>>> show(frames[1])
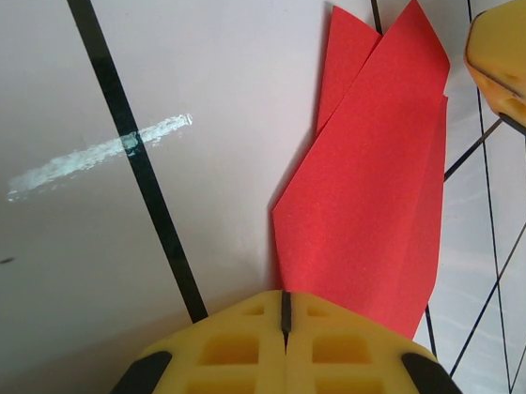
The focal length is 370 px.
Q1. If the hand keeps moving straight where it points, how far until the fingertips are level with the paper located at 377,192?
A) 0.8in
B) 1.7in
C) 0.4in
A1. B) 1.7in

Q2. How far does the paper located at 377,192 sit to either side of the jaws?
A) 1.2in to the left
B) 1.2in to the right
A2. B) 1.2in to the right

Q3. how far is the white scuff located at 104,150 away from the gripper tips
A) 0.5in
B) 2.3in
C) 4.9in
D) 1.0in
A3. B) 2.3in

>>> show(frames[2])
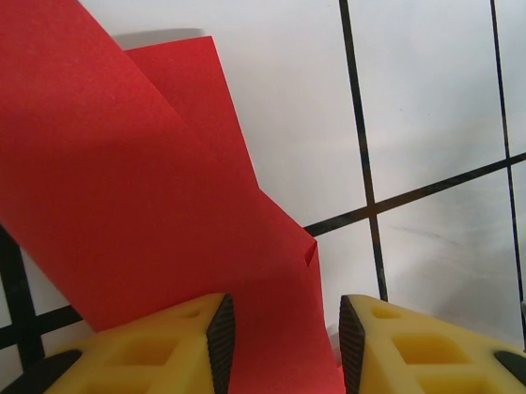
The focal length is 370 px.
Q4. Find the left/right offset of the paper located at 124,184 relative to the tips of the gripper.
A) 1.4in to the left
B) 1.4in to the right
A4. A) 1.4in to the left

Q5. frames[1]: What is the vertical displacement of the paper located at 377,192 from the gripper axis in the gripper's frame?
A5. 0.4in up.

